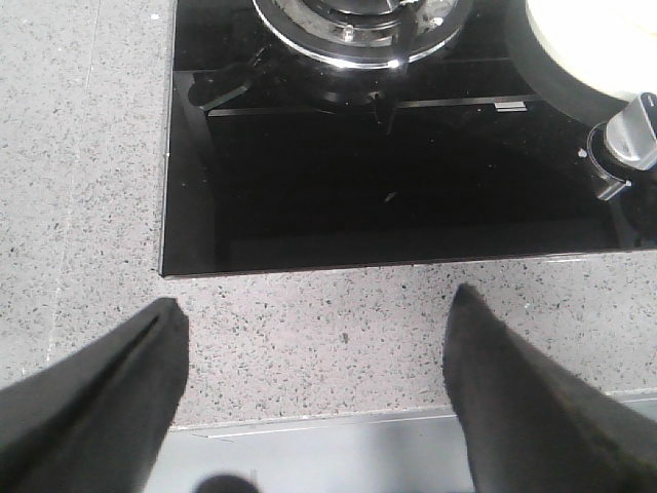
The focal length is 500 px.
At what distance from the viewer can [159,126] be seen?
35.1 centimetres

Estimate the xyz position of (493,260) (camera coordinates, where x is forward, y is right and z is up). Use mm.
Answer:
(321, 104, -23)

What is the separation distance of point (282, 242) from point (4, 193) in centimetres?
18.2

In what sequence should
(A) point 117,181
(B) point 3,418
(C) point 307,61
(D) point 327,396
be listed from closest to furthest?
(B) point 3,418
(D) point 327,396
(A) point 117,181
(C) point 307,61

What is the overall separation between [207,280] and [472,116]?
0.22 metres

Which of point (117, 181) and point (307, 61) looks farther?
point (307, 61)

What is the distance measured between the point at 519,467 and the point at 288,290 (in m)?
0.23

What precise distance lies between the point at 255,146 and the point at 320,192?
5.7 centimetres

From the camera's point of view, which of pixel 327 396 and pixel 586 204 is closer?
pixel 327 396

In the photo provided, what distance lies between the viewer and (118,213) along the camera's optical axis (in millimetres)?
323

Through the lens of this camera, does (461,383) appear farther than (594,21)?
No

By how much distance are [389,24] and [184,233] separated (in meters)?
0.21

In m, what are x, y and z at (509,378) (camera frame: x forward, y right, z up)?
(0.089, 0.032, -0.027)

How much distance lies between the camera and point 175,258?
310 millimetres

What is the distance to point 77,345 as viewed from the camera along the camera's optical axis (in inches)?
11.35

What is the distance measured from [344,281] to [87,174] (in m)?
0.18

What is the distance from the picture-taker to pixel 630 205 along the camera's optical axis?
33.6 cm

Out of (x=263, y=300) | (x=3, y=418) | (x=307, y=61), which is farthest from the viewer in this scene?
(x=307, y=61)

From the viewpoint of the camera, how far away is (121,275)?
306 mm

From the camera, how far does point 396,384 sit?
287 mm

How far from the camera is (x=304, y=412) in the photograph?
27.9cm

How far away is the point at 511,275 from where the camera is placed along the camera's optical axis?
317 mm

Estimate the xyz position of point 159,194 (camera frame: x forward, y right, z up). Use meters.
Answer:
(0.329, -0.111, 0.019)
